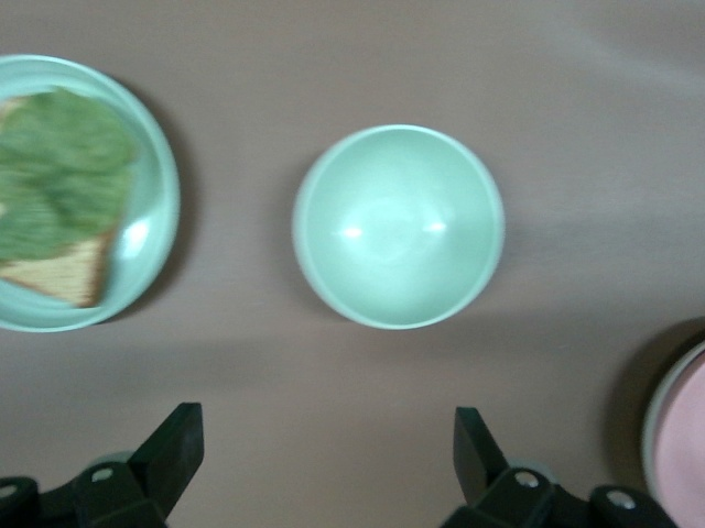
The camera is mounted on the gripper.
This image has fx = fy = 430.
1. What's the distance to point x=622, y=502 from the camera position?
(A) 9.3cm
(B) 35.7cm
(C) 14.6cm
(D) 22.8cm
A
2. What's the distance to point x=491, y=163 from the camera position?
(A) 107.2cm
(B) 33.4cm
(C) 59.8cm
B
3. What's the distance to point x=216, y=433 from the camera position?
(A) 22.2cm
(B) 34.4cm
B
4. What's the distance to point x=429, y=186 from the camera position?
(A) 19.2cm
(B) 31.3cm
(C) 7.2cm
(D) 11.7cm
B
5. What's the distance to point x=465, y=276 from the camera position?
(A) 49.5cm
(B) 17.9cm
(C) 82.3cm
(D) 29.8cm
D
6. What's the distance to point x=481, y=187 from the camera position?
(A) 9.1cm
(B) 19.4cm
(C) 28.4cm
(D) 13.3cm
C
